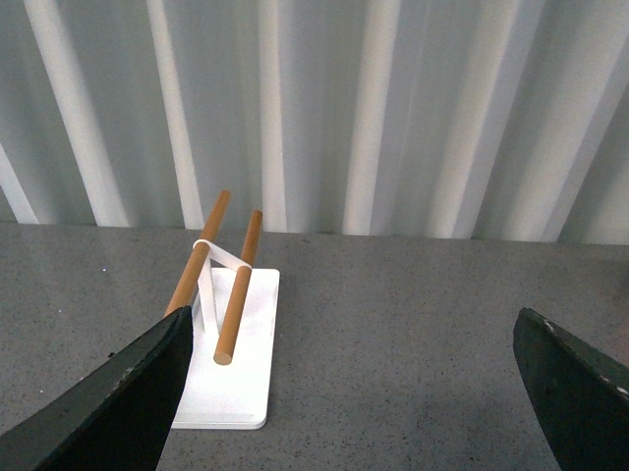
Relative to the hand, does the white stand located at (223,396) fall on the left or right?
Left
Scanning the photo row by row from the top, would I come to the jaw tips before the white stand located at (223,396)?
Yes
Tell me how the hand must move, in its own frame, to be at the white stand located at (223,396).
Left 10.1 cm, down 26.8 cm, forward 18.9 cm
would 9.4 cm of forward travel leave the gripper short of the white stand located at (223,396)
Yes
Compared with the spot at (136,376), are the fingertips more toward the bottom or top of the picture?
Top
